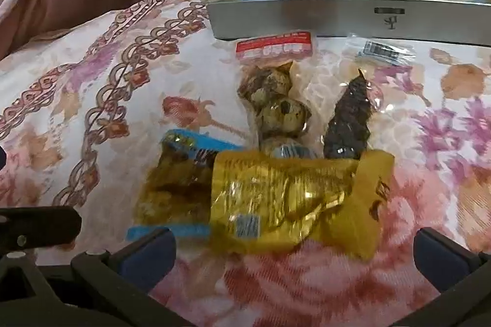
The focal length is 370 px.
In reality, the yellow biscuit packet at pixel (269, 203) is 3in wide.
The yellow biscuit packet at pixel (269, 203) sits 8in from the camera.
